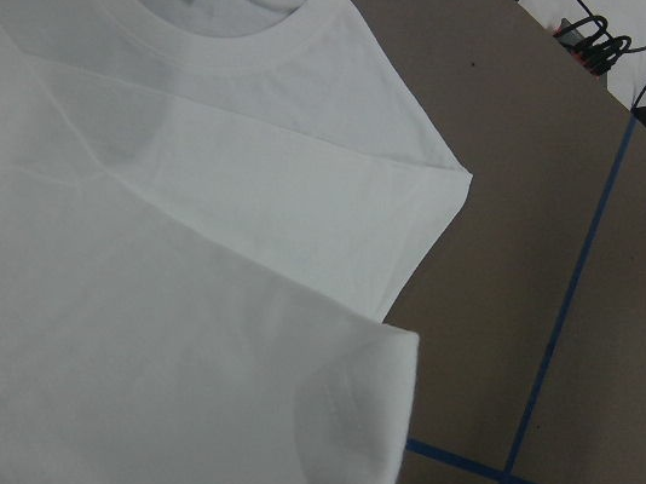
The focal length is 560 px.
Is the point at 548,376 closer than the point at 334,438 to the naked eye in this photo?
No

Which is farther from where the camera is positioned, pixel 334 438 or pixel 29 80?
pixel 29 80

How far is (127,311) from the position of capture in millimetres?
357

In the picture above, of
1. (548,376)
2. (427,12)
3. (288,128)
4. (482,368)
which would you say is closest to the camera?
(288,128)

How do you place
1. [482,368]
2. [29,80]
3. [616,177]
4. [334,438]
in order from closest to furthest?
[334,438] → [29,80] → [482,368] → [616,177]

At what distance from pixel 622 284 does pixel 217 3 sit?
496 millimetres

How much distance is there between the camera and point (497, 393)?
520 mm

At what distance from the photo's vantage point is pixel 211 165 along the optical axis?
0.381 meters

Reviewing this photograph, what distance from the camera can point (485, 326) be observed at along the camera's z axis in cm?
50.9

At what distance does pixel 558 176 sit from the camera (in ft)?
1.792

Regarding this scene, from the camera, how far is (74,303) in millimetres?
343

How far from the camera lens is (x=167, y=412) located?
35.5cm

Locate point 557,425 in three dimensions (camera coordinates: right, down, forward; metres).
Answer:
(0.236, 0.185, 0.560)

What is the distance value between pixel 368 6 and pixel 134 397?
0.329 metres

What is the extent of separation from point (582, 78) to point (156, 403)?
19.40 inches

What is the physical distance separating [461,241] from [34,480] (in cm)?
36.2

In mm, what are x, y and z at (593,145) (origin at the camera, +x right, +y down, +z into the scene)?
(275, -98, 570)

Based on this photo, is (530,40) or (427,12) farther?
(530,40)

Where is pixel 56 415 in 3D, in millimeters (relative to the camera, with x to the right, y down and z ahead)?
(-161, 105, 339)

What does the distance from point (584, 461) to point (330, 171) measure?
1.387 feet

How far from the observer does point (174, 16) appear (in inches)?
14.47

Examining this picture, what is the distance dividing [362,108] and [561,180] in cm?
23.6

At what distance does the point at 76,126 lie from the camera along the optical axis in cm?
34.1
